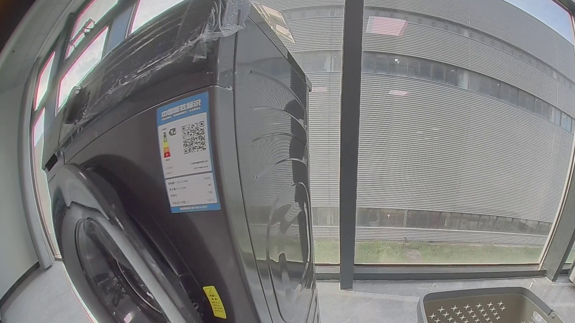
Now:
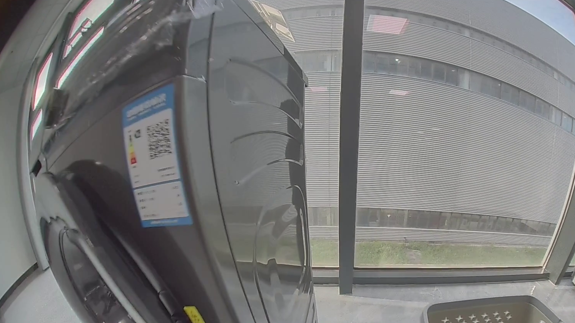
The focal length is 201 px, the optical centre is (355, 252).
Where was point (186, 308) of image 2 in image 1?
[205, 288]
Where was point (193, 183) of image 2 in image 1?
[221, 176]
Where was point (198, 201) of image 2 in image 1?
[225, 191]
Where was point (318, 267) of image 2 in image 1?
[320, 263]
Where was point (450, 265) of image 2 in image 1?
[448, 262]
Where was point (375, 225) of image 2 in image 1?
[375, 224]
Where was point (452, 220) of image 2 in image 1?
[452, 220]
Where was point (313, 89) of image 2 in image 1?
[314, 89]
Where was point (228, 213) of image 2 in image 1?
[247, 203]
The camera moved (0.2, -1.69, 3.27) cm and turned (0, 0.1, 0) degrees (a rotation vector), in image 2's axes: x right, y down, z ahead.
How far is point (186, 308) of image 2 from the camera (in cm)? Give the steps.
In image 1: (205, 288)
Lens distortion: too large to triangulate
Estimated depth ≈ 18.0 cm
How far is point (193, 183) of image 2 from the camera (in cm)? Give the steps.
In image 1: (221, 176)
Lens distortion: too large to triangulate
Estimated depth ≈ 12.3 cm
